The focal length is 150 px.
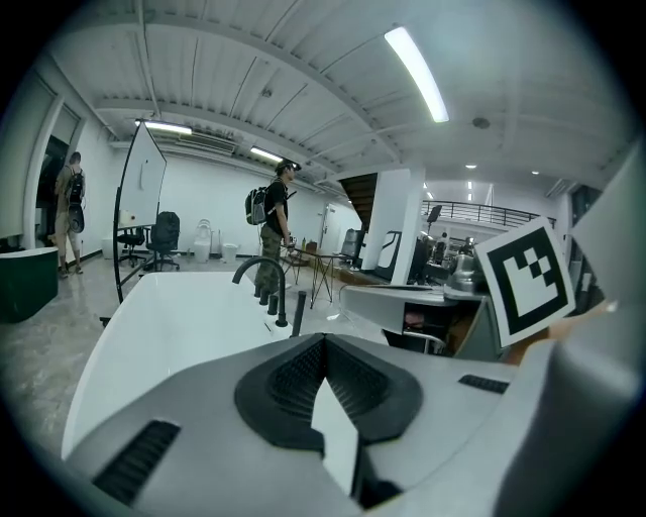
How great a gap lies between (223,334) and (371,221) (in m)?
3.424

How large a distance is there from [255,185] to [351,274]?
3.760 metres

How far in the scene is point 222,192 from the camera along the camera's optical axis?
361.5 cm

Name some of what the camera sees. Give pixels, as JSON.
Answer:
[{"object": "backpack", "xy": [254, 206]}]

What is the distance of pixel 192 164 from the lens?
2.900 metres

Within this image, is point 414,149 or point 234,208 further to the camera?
point 234,208

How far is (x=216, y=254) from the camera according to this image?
3857 millimetres

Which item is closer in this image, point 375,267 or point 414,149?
point 414,149

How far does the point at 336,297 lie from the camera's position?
2666mm

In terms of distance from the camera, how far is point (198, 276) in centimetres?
96.0

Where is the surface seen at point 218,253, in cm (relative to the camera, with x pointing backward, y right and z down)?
(-390.0, -294.1, -13.9)

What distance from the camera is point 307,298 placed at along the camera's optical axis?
95.68 inches

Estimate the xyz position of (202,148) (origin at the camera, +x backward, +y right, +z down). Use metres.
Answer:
(-2.653, -2.869, -2.652)

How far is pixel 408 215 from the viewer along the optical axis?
8.214 feet

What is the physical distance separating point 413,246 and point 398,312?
290.6cm

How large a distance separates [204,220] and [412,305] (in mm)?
4572

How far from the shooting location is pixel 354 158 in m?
3.214
